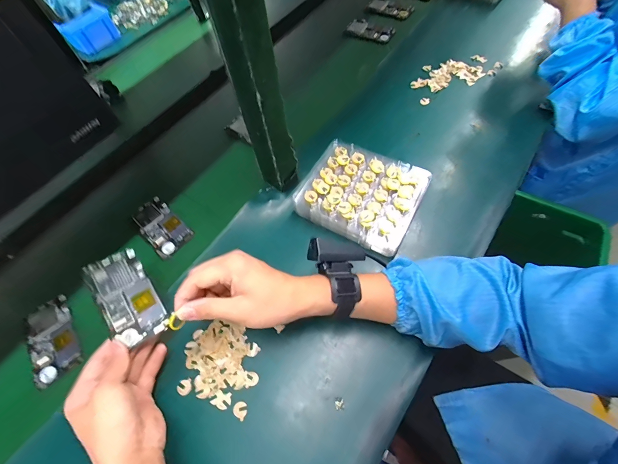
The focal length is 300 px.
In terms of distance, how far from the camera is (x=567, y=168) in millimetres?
652

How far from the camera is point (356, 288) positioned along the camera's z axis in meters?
0.343

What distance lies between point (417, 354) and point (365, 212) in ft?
0.667

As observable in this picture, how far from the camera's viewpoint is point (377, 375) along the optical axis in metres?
0.388

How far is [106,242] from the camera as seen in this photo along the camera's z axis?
614 mm

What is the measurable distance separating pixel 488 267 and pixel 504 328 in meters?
0.069

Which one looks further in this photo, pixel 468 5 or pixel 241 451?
pixel 468 5

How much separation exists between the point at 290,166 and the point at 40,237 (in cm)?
48.6

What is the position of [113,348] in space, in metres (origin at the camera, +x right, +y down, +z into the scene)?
(-0.232, 0.138, 0.359)

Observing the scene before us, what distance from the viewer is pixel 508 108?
0.657 m

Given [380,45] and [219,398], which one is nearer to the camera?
[219,398]

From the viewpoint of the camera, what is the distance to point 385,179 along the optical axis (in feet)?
1.526

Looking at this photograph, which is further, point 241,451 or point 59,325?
point 59,325

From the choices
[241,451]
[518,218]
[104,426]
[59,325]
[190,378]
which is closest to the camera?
[104,426]

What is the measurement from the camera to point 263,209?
19.81 inches

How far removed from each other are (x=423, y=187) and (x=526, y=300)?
0.690 ft

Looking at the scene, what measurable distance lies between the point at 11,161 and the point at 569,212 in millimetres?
1022

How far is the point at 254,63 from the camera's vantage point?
12.90 inches

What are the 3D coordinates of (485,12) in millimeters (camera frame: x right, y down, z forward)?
(471, -585, 806)

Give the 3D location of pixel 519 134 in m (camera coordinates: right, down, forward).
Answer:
(0.463, -0.215, 0.665)

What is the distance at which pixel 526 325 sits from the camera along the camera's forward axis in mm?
319

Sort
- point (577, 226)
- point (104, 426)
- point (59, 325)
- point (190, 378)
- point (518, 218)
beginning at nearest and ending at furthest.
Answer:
point (104, 426) → point (190, 378) → point (59, 325) → point (577, 226) → point (518, 218)

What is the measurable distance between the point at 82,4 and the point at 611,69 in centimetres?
141.6
